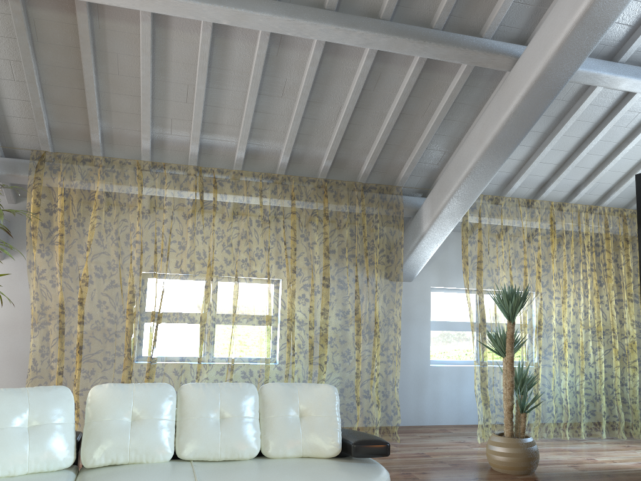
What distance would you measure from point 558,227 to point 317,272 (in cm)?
567

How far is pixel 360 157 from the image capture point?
5514 millimetres

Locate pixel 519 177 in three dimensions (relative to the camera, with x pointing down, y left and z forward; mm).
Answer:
(-670, -2124, 5914)

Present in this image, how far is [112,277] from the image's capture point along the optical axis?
423 inches

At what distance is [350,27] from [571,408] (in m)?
10.5

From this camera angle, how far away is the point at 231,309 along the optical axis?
10.9 metres

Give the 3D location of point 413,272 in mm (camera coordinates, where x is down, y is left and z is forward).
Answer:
(363, -1068, 6378)

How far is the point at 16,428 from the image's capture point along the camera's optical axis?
280 cm

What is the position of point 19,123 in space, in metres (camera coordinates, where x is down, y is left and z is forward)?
(-1.01, 2.58, 4.76)

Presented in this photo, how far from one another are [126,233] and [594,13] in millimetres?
9455

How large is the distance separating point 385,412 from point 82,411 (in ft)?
18.5

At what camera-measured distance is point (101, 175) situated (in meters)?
10.8

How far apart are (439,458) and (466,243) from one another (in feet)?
39.7

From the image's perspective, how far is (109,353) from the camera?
34.0 ft

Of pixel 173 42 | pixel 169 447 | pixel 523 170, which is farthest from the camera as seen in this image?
pixel 523 170

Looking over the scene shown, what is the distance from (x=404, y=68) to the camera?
15.2 ft

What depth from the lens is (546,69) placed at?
4.02 m

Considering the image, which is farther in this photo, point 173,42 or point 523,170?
point 523,170

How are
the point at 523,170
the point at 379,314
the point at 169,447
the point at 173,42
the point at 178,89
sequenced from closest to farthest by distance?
the point at 169,447
the point at 173,42
the point at 178,89
the point at 523,170
the point at 379,314

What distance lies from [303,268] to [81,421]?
490 centimetres

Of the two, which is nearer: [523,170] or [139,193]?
[523,170]

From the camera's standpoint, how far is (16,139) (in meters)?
4.92

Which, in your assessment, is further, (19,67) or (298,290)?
(298,290)
